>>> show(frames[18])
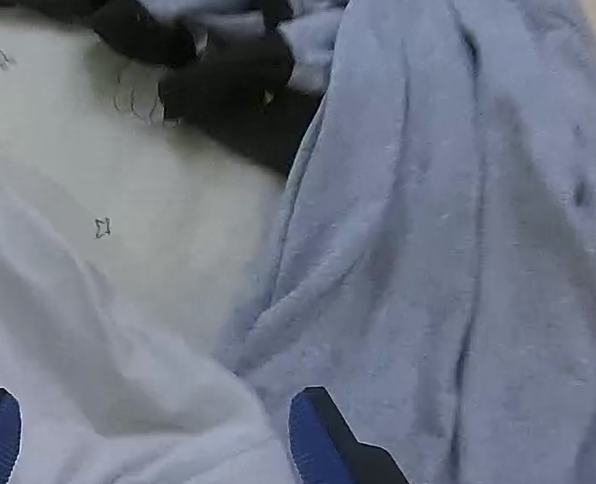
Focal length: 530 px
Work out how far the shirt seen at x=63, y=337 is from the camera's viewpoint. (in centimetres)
17.3 centimetres
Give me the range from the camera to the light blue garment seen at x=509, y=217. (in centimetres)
19.8 centimetres
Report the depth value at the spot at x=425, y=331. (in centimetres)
19.4 centimetres
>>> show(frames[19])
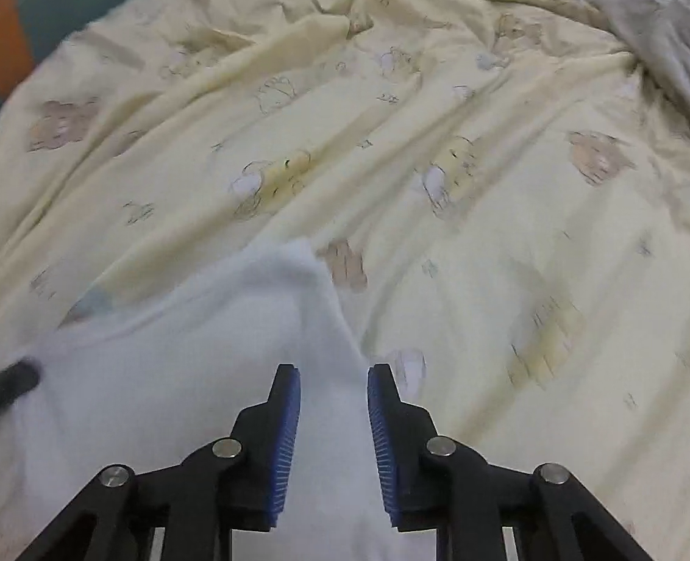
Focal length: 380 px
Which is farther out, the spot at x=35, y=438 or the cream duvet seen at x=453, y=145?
The cream duvet seen at x=453, y=145
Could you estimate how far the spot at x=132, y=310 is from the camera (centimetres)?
18.4 centimetres
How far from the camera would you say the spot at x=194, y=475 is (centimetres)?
6.8 centimetres
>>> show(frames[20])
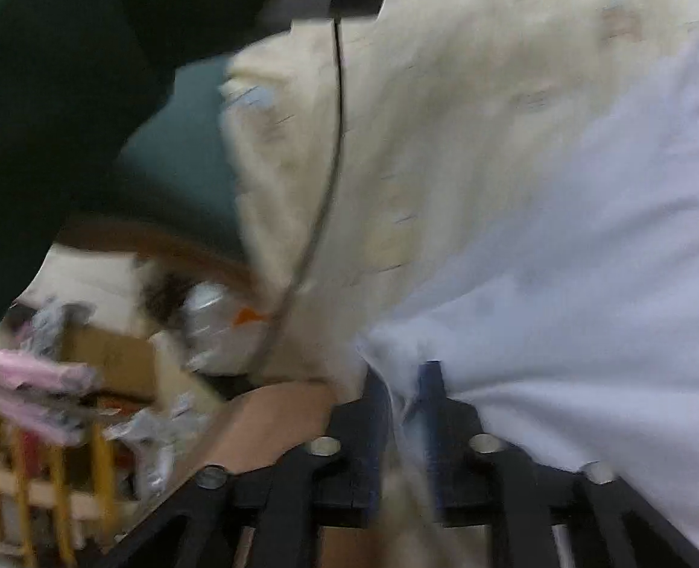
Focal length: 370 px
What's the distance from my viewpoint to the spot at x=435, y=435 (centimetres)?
8.7 centimetres
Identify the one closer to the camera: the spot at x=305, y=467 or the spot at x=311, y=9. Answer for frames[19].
The spot at x=305, y=467
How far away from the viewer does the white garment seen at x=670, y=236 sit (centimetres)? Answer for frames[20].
10.3 centimetres
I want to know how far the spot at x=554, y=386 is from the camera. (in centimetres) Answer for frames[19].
17.4 centimetres
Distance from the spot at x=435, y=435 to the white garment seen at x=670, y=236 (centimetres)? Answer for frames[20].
11.8 centimetres
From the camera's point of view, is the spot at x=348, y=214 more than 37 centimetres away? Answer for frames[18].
Nope
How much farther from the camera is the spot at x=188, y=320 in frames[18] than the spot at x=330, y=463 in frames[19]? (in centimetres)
3.6 centimetres
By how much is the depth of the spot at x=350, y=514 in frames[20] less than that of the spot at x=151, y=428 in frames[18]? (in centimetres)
9.6 centimetres
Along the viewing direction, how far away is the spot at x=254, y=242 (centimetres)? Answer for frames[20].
24.9 centimetres
